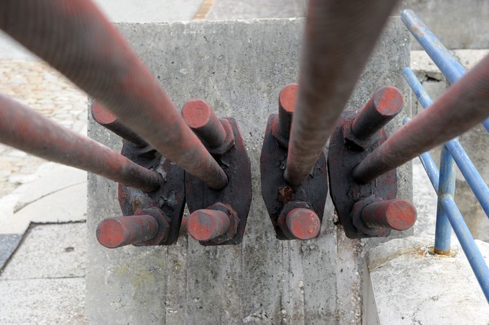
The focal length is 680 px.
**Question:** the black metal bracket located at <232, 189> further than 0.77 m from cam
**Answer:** yes

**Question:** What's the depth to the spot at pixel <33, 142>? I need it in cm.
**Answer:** 117.1 cm

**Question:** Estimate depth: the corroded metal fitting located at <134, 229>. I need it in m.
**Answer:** 1.536 m

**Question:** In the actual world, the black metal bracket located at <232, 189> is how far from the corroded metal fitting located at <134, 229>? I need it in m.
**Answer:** 0.301 m

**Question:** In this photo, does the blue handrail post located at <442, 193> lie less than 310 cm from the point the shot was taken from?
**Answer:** yes

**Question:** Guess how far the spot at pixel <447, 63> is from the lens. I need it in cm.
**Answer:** 179.1 cm

